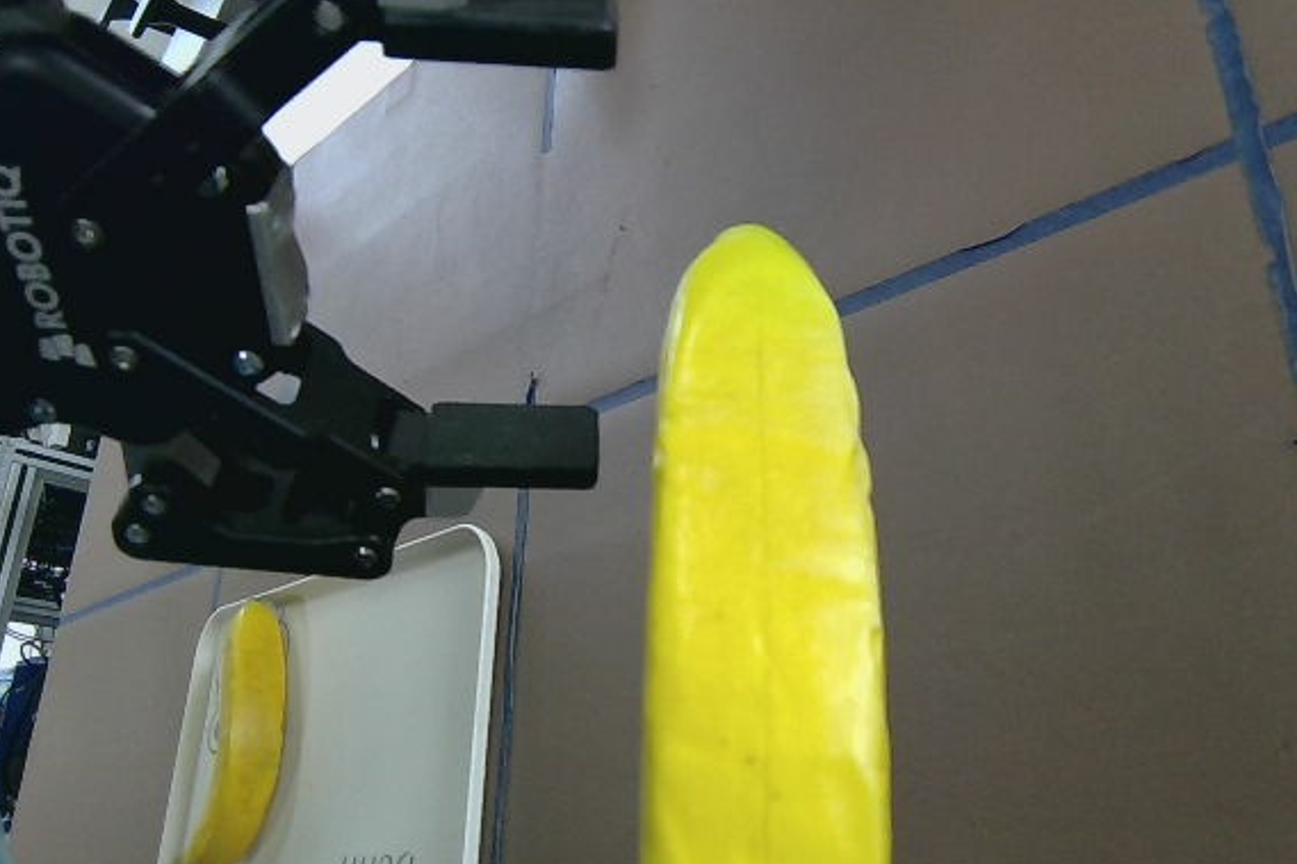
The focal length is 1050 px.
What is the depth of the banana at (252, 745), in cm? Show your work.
Real size ≈ 4.5 cm
Edges: (217, 738), (281, 752)
Apparent size = √((281 - 217)² + (752 - 738)²) = 66 px
Depth = focal length × real size / apparent size = 1050 × 4.5 / 66 = 71.6 cm
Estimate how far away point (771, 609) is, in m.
0.118
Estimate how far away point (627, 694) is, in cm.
50.5
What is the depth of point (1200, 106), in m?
0.387
